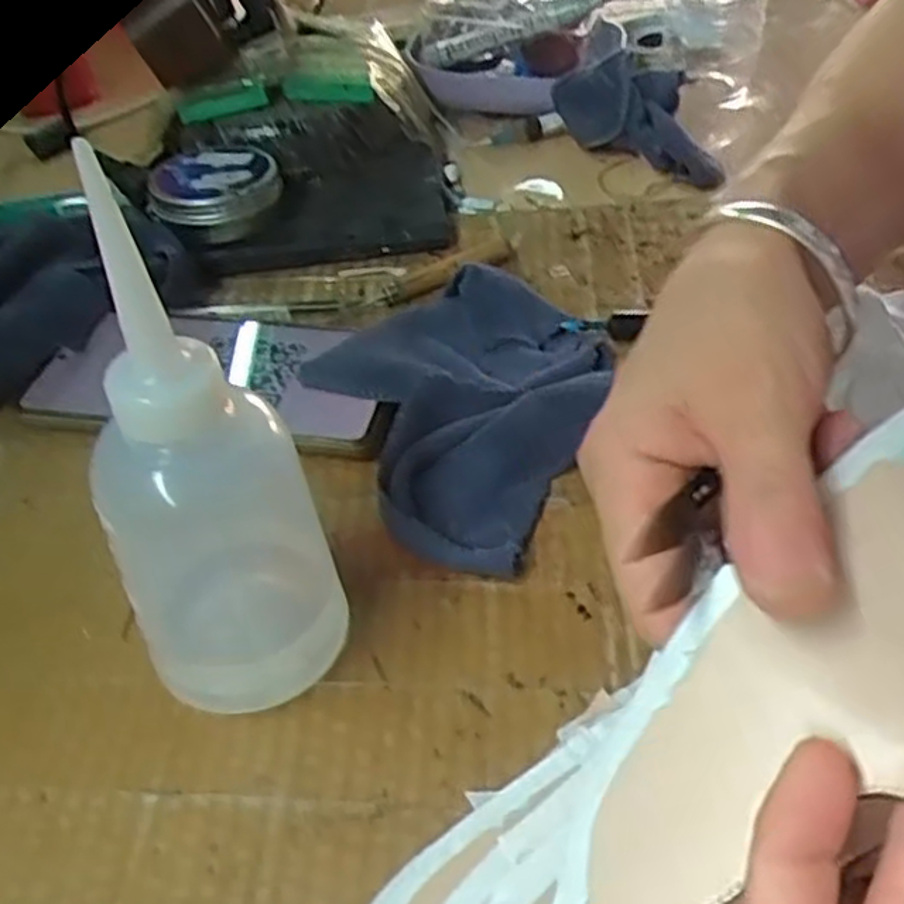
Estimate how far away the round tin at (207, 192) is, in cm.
49.5
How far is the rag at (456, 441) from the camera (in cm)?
38.8
